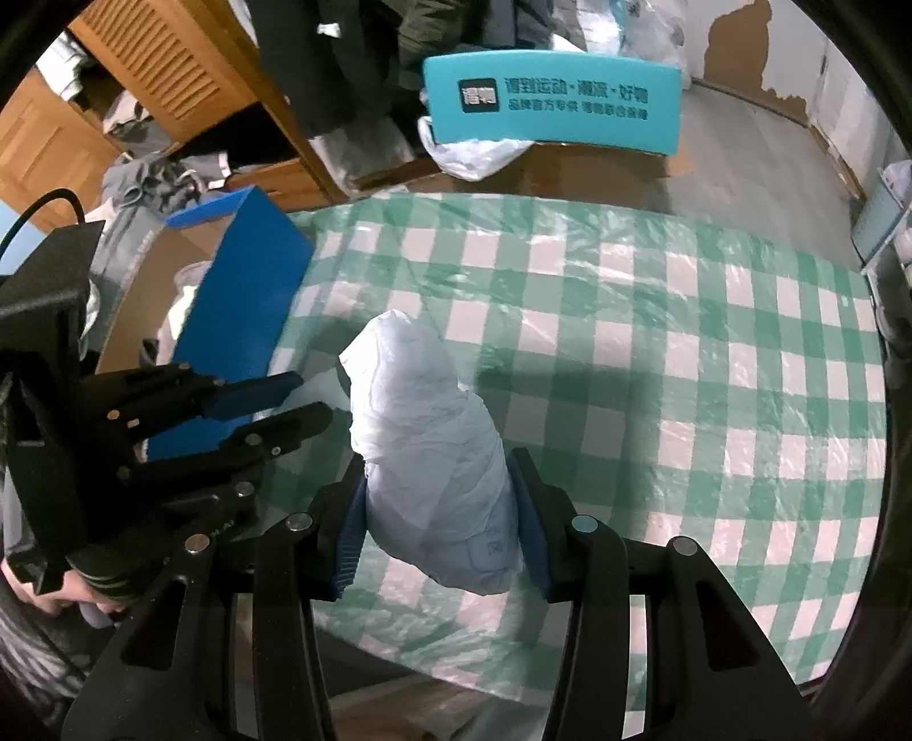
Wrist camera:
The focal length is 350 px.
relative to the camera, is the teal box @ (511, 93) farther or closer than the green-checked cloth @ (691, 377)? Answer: Farther
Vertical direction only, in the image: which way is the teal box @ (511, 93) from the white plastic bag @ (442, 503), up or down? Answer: Up
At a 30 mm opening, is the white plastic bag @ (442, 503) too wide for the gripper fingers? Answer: Yep
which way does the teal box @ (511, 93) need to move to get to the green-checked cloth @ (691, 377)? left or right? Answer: Right
